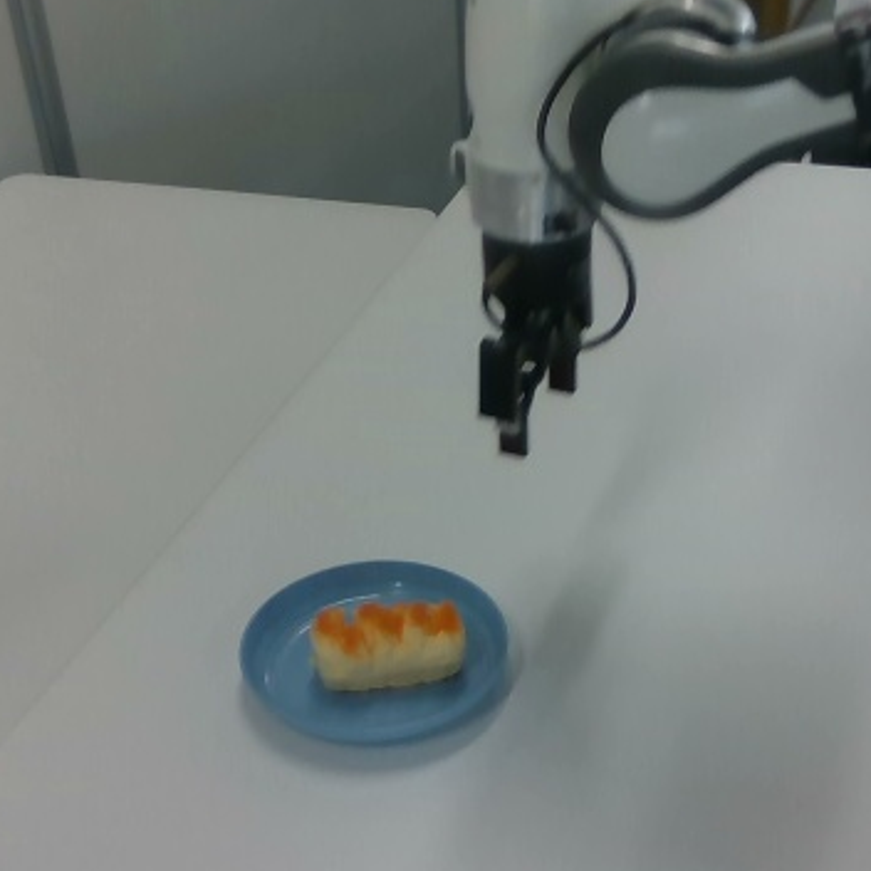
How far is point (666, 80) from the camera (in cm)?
81.3
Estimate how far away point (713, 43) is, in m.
0.84
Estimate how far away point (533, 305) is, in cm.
101.1
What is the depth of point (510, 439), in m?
1.06
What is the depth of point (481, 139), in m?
0.95
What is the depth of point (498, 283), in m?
1.01
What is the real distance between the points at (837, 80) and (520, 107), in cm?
19.9
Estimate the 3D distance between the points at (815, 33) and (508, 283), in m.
0.27
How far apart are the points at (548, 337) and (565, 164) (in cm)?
13.1
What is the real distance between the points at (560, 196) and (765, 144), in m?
0.16
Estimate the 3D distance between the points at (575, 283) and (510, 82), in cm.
15.2
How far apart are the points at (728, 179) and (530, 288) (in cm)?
19.1
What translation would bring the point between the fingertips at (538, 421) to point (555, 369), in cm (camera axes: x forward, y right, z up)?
1.9, 1.5, 4.1
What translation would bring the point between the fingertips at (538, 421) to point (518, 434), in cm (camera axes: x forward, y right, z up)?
-4.9, -1.8, -1.3
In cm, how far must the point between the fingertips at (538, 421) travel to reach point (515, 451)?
5.5
